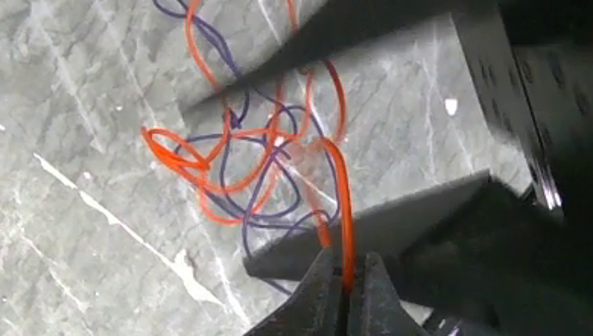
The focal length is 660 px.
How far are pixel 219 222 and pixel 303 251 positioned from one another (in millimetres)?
183

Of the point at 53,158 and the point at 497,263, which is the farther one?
the point at 53,158

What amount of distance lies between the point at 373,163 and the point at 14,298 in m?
0.194

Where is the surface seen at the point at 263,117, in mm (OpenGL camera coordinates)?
(-16, 27, -358)

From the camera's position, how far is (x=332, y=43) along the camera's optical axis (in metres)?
0.138

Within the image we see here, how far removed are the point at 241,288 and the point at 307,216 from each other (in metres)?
0.052

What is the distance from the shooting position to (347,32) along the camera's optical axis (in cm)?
13.4

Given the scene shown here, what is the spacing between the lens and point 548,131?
13.8 cm

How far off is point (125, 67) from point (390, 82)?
14.2 centimetres

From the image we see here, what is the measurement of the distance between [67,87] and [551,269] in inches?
10.82

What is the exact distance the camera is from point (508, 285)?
125 millimetres

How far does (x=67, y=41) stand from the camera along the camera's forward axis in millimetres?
336

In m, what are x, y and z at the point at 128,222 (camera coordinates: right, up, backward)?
(-0.083, -0.028, -0.343)

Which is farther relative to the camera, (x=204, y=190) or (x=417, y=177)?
(x=417, y=177)

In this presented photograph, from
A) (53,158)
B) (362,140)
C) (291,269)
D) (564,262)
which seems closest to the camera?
(564,262)

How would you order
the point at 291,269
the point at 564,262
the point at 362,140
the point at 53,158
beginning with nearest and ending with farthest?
the point at 564,262 < the point at 291,269 < the point at 53,158 < the point at 362,140

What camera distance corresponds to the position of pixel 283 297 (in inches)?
14.23

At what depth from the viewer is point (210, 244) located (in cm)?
35.3

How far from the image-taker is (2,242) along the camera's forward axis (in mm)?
330

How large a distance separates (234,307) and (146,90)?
4.79 inches

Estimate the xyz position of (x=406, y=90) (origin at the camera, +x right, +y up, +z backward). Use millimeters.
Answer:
(65, 45, -378)

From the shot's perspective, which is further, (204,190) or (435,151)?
(435,151)

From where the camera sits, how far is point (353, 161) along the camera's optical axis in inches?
14.60
